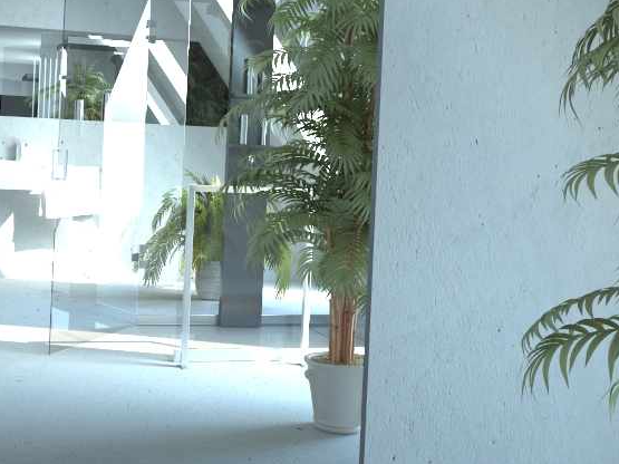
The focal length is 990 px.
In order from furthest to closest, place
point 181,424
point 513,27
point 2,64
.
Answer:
point 513,27 → point 181,424 → point 2,64

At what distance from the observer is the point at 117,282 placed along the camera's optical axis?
2424mm

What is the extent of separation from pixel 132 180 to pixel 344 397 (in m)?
0.81

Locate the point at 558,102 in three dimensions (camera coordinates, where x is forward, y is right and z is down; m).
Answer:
(2.79, 0.69, -0.36)

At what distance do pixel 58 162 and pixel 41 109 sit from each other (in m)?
0.13

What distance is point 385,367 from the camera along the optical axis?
2678mm

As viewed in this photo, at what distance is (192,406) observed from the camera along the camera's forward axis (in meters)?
2.52

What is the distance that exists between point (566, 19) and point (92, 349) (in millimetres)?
1568

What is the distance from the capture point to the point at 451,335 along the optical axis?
108 inches

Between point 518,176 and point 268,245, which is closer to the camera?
point 268,245

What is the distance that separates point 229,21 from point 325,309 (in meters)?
0.79

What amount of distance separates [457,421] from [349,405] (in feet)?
1.03

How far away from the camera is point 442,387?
274 cm

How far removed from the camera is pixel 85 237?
7.83ft

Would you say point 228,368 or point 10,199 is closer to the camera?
point 10,199

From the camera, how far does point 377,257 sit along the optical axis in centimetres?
264

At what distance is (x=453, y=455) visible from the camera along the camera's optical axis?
2769 millimetres

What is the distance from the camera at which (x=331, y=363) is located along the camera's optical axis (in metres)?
2.64

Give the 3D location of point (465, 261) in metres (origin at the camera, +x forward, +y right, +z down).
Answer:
(2.73, 0.42, 0.08)

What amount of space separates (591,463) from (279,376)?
3.19ft

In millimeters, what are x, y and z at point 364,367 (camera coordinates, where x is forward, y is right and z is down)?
(2674, 142, 356)

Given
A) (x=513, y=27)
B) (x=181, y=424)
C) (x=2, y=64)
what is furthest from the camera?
(x=513, y=27)

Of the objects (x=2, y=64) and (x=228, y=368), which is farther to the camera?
(x=228, y=368)
